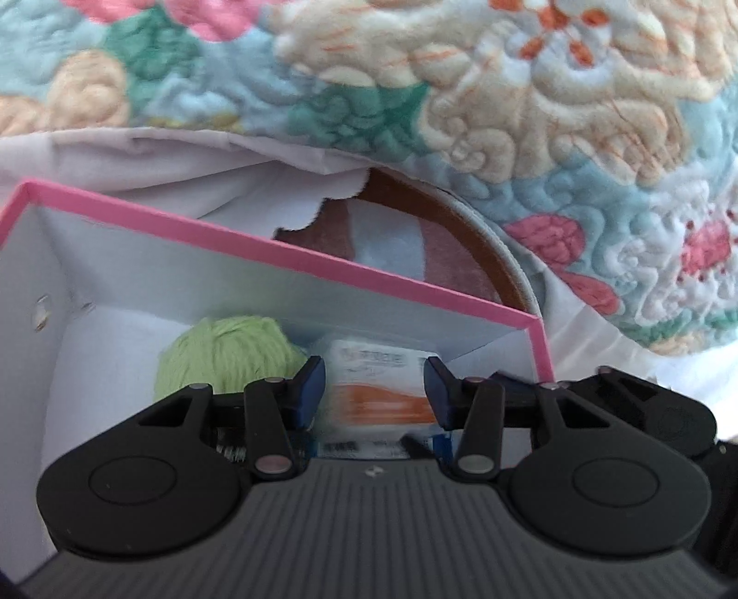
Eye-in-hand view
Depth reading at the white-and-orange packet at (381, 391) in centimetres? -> 18.3 cm
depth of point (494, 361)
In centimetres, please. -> 21.7 cm
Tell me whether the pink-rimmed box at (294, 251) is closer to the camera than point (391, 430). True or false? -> True
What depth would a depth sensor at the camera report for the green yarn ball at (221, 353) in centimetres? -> 13.7 cm
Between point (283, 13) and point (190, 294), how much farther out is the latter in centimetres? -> 7.1 cm
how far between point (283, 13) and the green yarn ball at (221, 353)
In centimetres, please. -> 13.5 cm
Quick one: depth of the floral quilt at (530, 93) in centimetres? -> 9.8 cm
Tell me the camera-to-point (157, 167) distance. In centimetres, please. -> 15.4 cm
